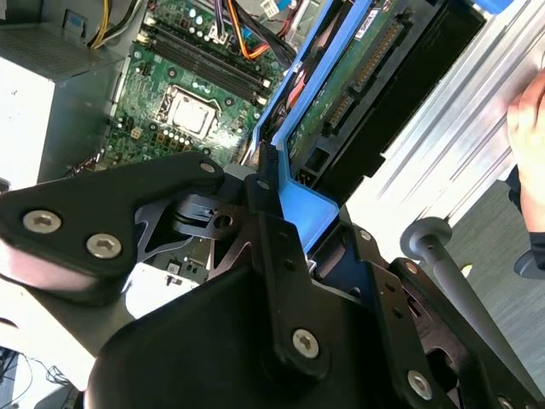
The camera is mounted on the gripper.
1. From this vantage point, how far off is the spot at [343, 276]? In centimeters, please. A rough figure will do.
The depth is 11 centimeters.
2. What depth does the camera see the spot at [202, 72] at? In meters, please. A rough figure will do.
About 0.40 meters from the camera.
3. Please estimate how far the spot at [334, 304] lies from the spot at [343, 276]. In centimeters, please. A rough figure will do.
Close to 3 centimeters.
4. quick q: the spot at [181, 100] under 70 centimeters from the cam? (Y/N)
Y.
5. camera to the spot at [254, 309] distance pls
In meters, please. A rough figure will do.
0.07 meters from the camera.
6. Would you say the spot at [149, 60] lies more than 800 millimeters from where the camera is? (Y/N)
N.
